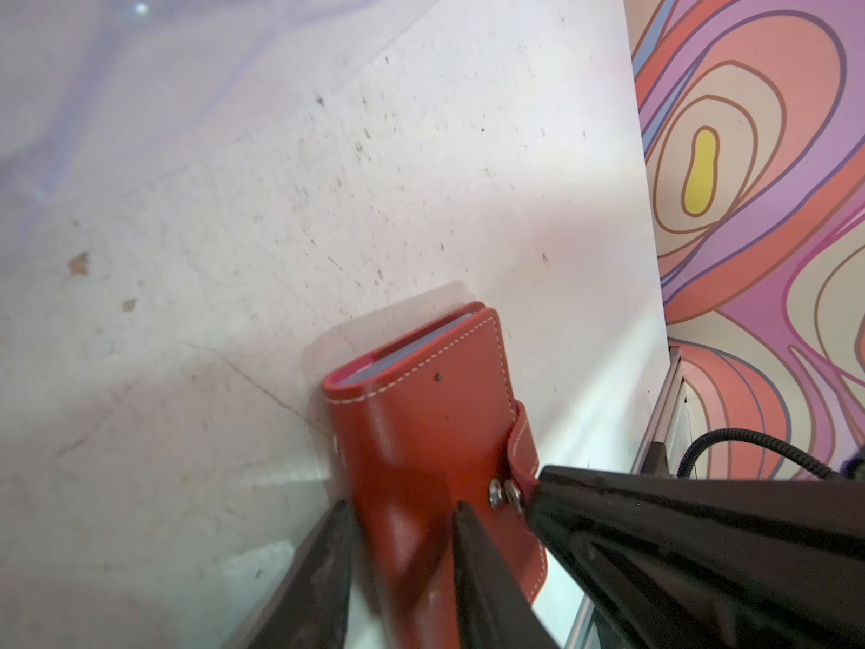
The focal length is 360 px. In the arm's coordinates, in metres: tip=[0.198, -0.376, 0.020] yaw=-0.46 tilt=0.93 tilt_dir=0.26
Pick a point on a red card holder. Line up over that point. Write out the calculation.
Red card holder: pixel (432, 431)
Going straight down, the gripper lands at: (400, 529)
Offset right in the picture ≈ 0.006 m
Offset up in the picture ≈ 0.023 m
Picture right, in the arm's axes = (cos(yaw), sin(yaw)) = (cos(-0.46), sin(-0.46)) = (0.896, -0.444)
Picture up, in the arm's axes = (-sin(yaw), cos(yaw)) = (0.444, 0.896)
Move = offset right * picture right + offset up * picture up = 0.006 * (0.896, -0.444) + 0.023 * (0.444, 0.896) = (0.016, 0.018) m
Target = tip + move = (0.198, -0.376) + (0.016, 0.018) = (0.214, -0.358) m
Distance to move = sqrt(0.016^2 + 0.018^2) = 0.024 m
Already lined up (within 0.02 m)? 0.024 >= 0.02, so no
